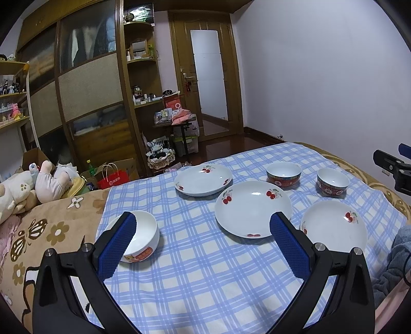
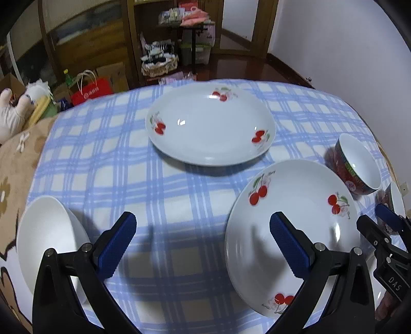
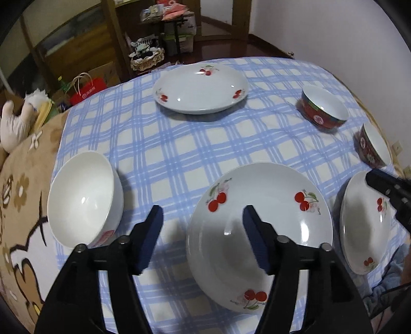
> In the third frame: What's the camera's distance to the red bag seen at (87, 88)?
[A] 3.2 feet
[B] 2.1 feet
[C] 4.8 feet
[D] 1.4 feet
[B] 2.1 feet
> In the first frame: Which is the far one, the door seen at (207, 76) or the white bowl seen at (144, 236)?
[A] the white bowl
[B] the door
[B] the door
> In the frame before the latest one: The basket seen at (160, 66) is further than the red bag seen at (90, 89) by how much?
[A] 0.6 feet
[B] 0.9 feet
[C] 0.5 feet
[B] 0.9 feet
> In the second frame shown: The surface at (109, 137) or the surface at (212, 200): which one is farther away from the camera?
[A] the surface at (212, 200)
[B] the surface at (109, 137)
[B] the surface at (109, 137)
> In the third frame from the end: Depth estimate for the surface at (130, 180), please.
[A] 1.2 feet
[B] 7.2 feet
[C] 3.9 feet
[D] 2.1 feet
[C] 3.9 feet
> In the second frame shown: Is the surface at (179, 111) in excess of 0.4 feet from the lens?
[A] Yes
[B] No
[A] Yes
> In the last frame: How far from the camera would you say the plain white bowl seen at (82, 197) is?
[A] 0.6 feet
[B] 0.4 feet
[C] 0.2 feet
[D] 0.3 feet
[A] 0.6 feet
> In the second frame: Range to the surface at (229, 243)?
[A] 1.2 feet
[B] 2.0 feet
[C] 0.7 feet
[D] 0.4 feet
[D] 0.4 feet
